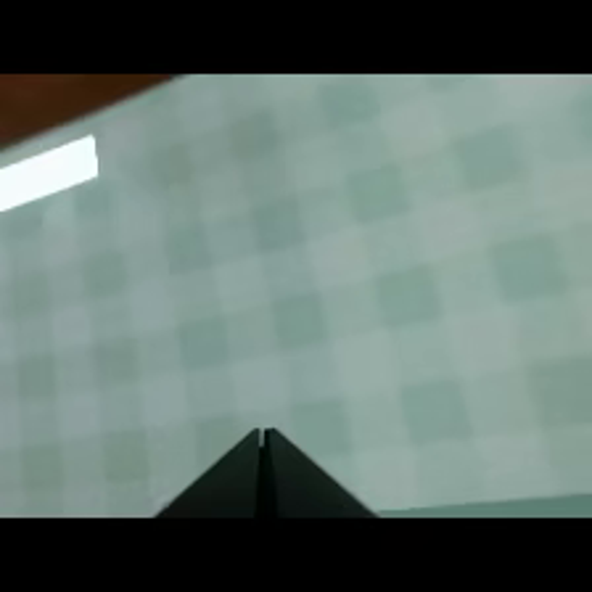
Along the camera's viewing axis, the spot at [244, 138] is four hundred eighty-four millimetres out.
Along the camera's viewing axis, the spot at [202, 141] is four hundred ninety-eight millimetres out.
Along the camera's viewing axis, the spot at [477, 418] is three hundred ninety millimetres out.
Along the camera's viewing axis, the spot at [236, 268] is four hundred sixty-nine millimetres out.
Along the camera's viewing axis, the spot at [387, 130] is four hundred thirty-nine millimetres out.
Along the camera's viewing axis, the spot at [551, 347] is three hundred seventy-seven millimetres out.
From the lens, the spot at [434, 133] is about four hundred twenty-five millimetres away.
